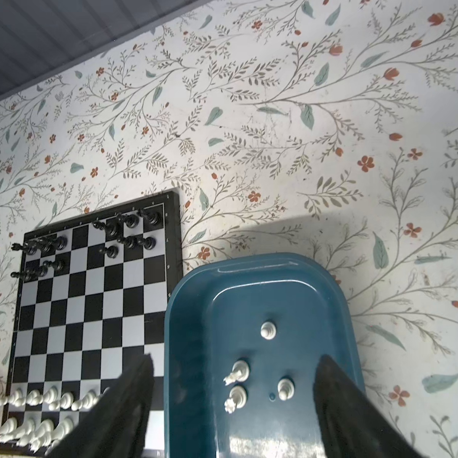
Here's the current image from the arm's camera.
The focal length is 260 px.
(1) What's the forward offset of the board seen at 91,312 from the fingertips along the tool axis? Use inches. Round it. Tell me briefly.
Solution: Roughly 8 inches.
(2) Give me the fingertip distance to the white pawn seen at 12,423. Use inches. Round it. Tell me briefly.
Solution: 17 inches, roughly.
(3) Need the left-right offset of the board seen at 91,312 wrt the fingertips. Use inches. Round it. Tell me briefly.
Solution: 7 inches to the left.
